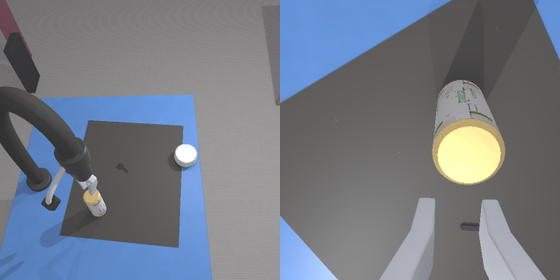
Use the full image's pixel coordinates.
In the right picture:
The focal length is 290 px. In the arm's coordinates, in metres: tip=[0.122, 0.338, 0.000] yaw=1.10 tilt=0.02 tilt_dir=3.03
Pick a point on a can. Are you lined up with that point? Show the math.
Can: pixel (466, 135)
Spot straight below the gripper: (454, 156)
Offset right in the picture ≈ 0.007 m
Offset up in the picture ≈ 0.017 m
Picture right, in the arm's axes = (cos(yaw), sin(yaw)) = (cos(1.10), sin(1.10)) = (0.454, 0.891)
Picture up, in the arm's axes = (-sin(yaw), cos(yaw)) = (-0.891, 0.454)
Move = offset right × picture right + offset up × picture up = 0.007 × (0.454, 0.891) + 0.017 × (-0.891, 0.454) = (-0.012, 0.014) m
Goal = tip + move = (0.122, 0.338) + (-0.012, 0.014) = (0.110, 0.352) m
Length of the move = √((-0.012)² + 0.014²) = 0.018 m
Lined up (within 0.02 m)? 0.018 < 0.02, so yes
